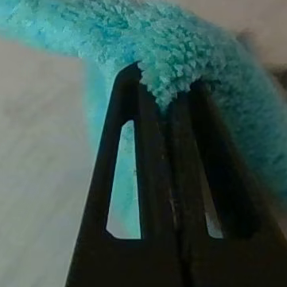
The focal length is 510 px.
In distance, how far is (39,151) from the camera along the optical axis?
9.17 inches

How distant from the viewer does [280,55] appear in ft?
0.81

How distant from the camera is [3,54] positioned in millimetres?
250

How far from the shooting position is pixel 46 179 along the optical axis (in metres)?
0.23

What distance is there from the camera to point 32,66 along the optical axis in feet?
0.81

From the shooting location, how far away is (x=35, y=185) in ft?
0.75

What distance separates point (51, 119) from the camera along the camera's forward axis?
0.782 ft

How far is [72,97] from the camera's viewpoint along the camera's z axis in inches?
9.51
